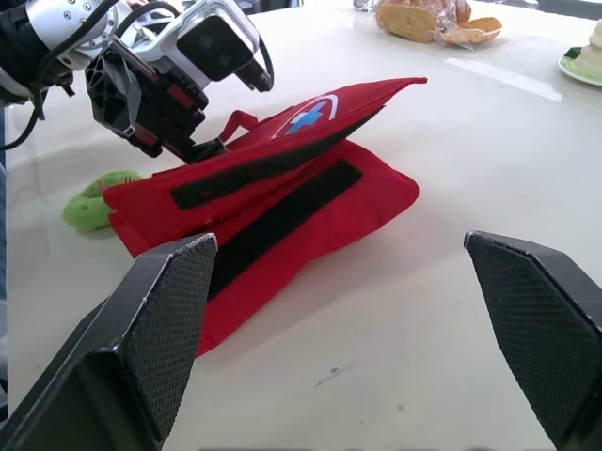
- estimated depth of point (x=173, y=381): 2.8 inches.
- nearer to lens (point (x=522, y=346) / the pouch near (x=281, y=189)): Point (x=522, y=346).
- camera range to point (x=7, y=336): 9.1 inches.
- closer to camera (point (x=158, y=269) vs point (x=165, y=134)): Point (x=158, y=269).
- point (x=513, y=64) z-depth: 19.6 inches.
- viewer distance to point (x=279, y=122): 10.5 inches.
